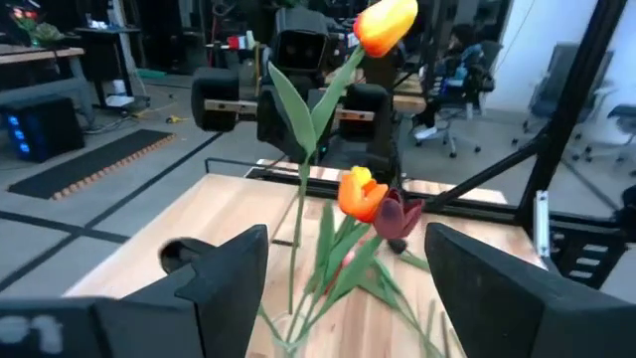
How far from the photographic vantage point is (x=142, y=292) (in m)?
0.062

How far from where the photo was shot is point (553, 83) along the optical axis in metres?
3.398

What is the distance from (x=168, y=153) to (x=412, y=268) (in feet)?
9.362

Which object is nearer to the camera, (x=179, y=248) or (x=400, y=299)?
(x=179, y=248)

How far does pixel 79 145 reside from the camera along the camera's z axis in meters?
2.904

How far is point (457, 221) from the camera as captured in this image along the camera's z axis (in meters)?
0.810

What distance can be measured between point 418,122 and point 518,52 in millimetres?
1586

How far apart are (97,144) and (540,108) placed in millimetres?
4519

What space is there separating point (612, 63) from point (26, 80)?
5.316 metres

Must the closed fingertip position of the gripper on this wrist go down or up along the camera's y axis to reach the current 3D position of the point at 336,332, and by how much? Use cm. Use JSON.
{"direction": "down", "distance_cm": 22.2}

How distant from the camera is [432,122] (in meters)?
3.338

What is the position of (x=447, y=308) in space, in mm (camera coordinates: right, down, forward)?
(37, 37, 93)

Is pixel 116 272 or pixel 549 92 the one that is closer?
pixel 116 272

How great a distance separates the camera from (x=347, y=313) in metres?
0.546

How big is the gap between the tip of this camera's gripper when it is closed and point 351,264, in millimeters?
196

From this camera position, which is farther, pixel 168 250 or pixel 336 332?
pixel 336 332

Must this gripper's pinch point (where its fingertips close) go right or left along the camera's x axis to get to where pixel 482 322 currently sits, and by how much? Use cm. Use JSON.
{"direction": "right", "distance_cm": 2.9}

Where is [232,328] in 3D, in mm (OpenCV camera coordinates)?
(-21, 34, 75)

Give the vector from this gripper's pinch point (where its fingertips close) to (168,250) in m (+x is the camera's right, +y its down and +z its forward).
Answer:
(-0.111, 0.026, 0.105)

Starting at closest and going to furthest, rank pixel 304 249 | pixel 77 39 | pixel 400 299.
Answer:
pixel 400 299 → pixel 304 249 → pixel 77 39

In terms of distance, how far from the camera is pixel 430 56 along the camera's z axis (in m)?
2.369

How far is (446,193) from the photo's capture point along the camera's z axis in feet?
2.678

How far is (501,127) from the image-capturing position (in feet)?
13.476

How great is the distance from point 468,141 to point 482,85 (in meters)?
1.964

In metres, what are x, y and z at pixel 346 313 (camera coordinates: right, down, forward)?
(0.045, 0.224, 0.546)

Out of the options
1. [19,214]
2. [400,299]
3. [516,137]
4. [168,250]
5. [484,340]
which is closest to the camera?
[484,340]

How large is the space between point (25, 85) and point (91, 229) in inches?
67.17
